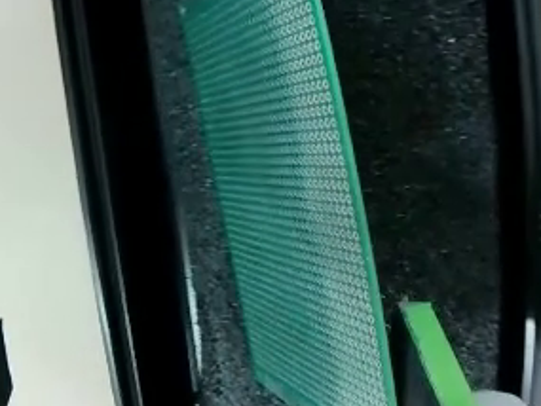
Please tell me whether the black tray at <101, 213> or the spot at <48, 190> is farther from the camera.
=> spot at <48, 190>
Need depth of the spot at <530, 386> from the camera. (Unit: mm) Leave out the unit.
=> 165
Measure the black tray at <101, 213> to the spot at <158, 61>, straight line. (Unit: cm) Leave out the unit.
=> 5.0
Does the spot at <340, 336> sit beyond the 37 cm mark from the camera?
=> No
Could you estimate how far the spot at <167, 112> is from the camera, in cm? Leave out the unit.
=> 20.7
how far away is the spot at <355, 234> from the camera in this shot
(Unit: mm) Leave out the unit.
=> 153
